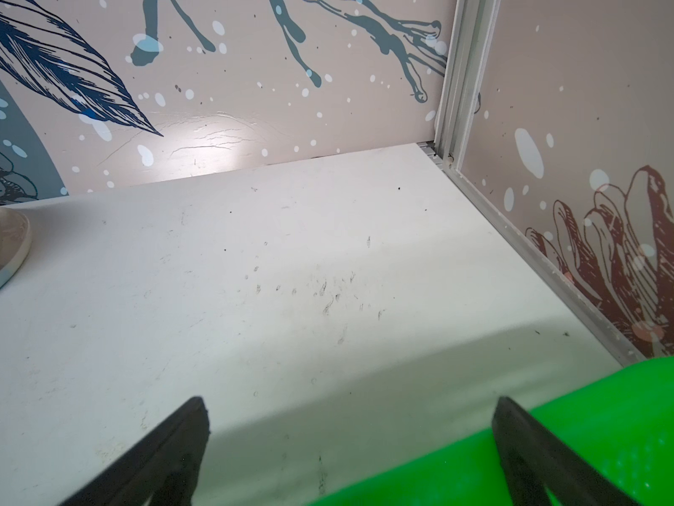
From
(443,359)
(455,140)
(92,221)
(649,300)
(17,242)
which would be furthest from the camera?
(455,140)

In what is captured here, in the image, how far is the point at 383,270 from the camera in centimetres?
27.3

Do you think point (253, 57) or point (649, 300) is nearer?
point (649, 300)

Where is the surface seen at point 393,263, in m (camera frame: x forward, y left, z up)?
(0.280, -0.057, -0.010)

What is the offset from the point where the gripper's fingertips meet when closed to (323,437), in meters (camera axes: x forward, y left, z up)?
(0.082, 0.013, -0.057)

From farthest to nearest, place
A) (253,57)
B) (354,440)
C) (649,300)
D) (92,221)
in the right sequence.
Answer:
(253,57), (92,221), (649,300), (354,440)

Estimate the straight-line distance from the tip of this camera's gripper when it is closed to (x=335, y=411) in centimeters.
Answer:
10.5

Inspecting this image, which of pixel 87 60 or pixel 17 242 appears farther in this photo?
pixel 87 60

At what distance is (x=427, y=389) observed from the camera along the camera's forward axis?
0.20 metres

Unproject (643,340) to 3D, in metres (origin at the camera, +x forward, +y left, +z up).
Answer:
(0.246, -0.279, -0.074)

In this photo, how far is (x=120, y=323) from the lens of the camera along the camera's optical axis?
9.55 inches

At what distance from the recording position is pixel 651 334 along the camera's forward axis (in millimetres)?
240

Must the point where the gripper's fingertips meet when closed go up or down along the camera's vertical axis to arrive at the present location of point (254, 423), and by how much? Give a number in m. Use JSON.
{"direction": "down", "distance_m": 0.052}

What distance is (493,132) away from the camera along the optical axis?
389 mm

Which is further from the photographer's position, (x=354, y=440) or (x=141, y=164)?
(x=141, y=164)

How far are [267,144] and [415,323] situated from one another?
352mm

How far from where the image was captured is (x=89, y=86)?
0.37 m

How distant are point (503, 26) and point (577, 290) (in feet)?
1.01

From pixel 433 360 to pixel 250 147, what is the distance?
388 mm

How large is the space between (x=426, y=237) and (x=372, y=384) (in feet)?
0.54

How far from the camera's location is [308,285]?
26.4 cm

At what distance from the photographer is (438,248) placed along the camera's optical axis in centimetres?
29.4

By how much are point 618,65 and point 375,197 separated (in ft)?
0.81

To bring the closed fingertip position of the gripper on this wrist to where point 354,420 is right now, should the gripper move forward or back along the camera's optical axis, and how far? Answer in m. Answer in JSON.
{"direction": "forward", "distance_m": 0.088}

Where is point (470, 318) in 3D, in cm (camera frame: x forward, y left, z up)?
(23.3, -11.2, -5.1)

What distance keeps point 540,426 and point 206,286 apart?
10.23 inches

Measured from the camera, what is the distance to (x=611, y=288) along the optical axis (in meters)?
0.27
